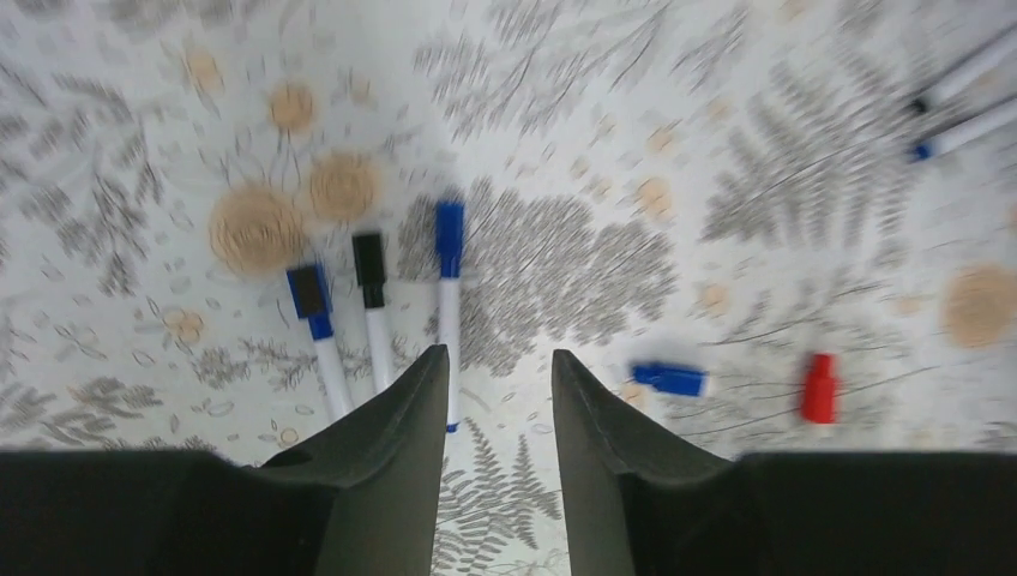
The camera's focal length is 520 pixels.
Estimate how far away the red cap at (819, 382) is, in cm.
25.6
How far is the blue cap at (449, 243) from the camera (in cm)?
22.9
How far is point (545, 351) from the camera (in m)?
0.246
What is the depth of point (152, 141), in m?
0.212
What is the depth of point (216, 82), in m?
0.212
